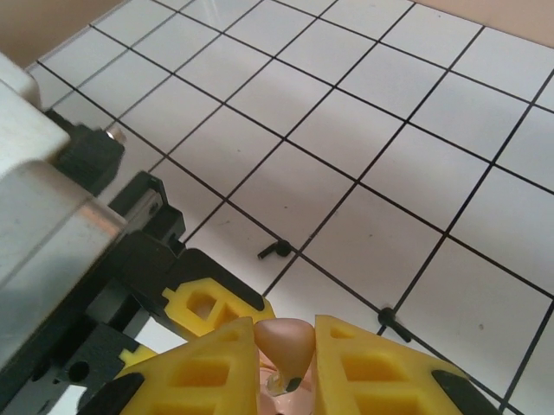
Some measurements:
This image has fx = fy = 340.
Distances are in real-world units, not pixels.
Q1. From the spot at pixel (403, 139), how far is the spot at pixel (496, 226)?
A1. Around 12.9 cm.

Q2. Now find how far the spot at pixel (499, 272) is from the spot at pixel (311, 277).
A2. Roughly 16.8 cm.

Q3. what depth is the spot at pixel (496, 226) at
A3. That's 32.2 cm.

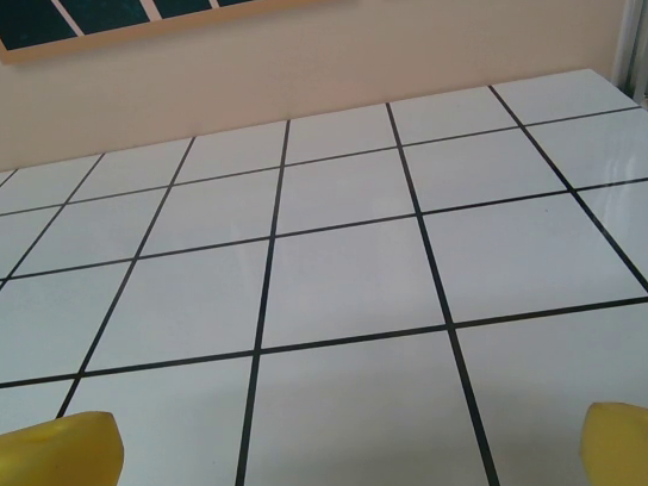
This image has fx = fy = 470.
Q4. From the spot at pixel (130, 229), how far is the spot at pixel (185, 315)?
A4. Around 12.6 cm.

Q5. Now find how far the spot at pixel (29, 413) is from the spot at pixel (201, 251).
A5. Roughly 13.6 cm.

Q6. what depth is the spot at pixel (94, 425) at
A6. That's 8.6 cm.

